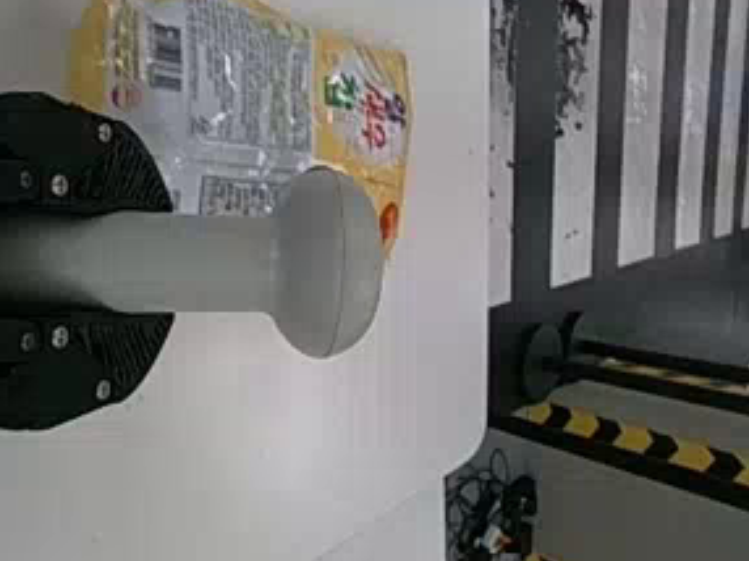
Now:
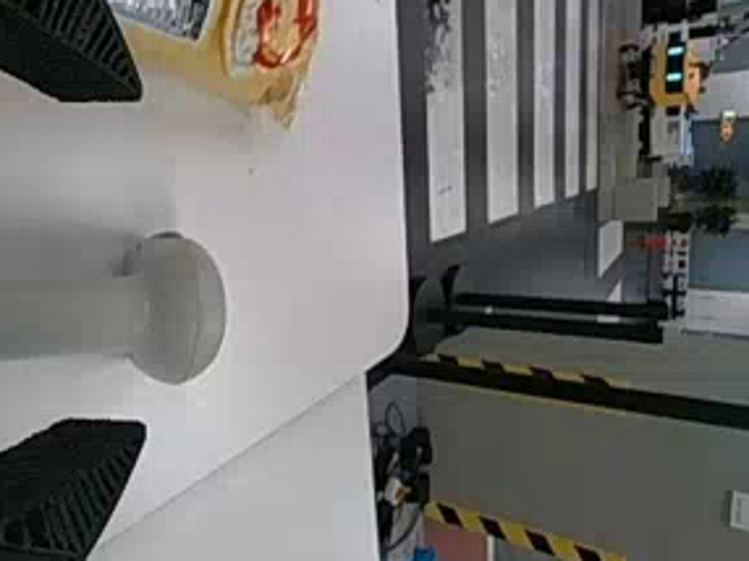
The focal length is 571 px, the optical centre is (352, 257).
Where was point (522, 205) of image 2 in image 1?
[659, 248]
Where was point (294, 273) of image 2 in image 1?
[373, 408]
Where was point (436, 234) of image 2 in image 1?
[556, 280]
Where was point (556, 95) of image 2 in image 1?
[709, 128]
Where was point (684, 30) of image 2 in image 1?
out of view
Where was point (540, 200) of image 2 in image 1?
[682, 242]
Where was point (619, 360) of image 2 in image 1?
out of view
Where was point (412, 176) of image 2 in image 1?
[534, 222]
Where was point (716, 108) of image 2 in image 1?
out of view
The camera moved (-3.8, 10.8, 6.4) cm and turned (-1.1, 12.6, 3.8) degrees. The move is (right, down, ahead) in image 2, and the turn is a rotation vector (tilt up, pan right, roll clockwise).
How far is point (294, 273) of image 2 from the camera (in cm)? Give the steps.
Match in image 1: (373, 408)
Lens distortion: small
Without the rotation = (373, 408) rotated by (1.1, -12.6, -3.8) degrees = (256, 401)
Parallax in y = 401 − 273 = 128 px
Pixels from centre = 401 − 257 = 144 px
Depth = (focal length × move down − pixels from centre × move ahead) / parallax = (571 × 10.8 − 144 × 6.4) / 128 = (6166.8 − 921.6) / 128 = 5245.2 / 128 = 41.0 cm
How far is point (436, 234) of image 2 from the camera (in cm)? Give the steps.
Match in image 1: (556, 280)
Lens distortion: small
Without the rotation = (556, 280) rotated by (1.1, -12.6, -3.8) degrees = (423, 259)
Parallax in y = 259 − 234 = 25 px
Pixels from centre = 259 − 257 = 2 px
Depth = (focal length × move down − pixels from centre × move ahead) / parallax = (571 × 10.8 − 2 × 6.4) / 25 = (6166.8 − 12.8) / 25 = 6154 / 25 = 246.2 cm
